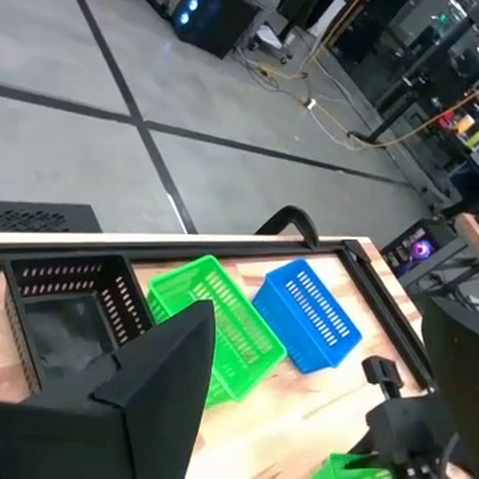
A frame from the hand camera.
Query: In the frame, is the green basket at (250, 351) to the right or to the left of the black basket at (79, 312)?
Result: right
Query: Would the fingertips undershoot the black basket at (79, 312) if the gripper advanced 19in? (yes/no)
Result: no
